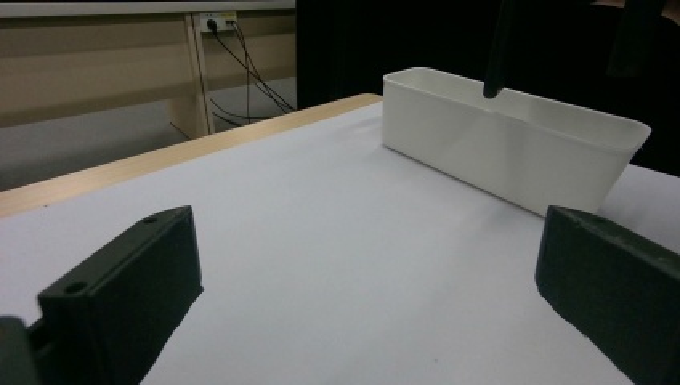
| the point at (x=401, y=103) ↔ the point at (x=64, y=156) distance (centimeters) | 202 |
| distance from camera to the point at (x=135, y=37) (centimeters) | 140 |
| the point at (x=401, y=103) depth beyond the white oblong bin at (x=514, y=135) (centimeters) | 8 |
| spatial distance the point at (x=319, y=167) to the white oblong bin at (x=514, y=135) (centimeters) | 22 |
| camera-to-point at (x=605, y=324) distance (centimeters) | 7 |
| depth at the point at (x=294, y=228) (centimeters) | 34 |
